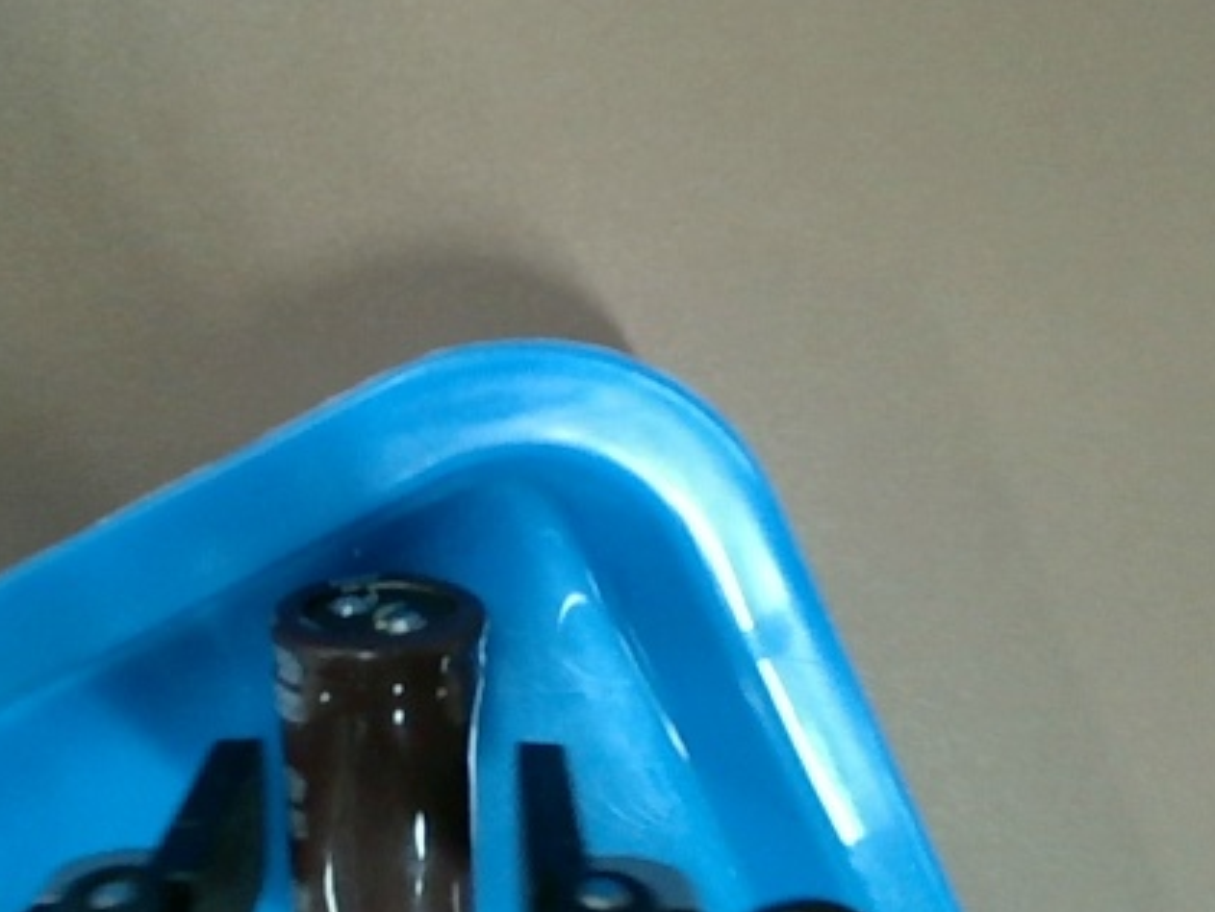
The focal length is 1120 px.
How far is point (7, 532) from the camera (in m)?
0.162
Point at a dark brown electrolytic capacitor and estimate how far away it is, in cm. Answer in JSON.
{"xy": [373, 653], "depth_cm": 12.5}
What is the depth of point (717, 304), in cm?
16.6
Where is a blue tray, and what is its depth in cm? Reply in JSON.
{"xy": [694, 575], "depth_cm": 14.3}
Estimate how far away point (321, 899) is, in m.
0.133
